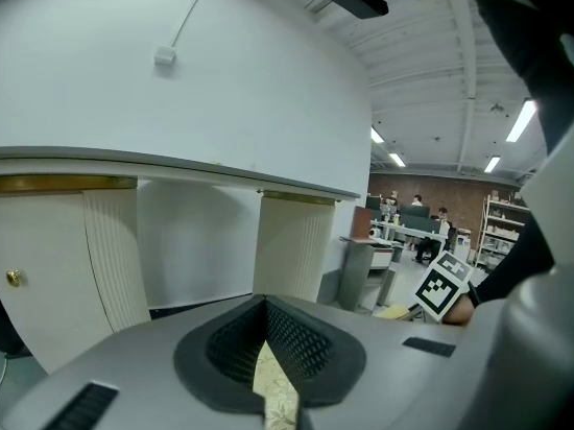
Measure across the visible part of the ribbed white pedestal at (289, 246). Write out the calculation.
Actual size: about 24.6 cm
Endpoints: (257, 243), (326, 251)
Apparent size = sqrt((326 - 257)^2 + (251 - 243)^2) = 69 px
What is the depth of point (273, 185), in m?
0.303
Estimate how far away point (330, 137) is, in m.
1.076
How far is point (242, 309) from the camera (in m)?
0.088
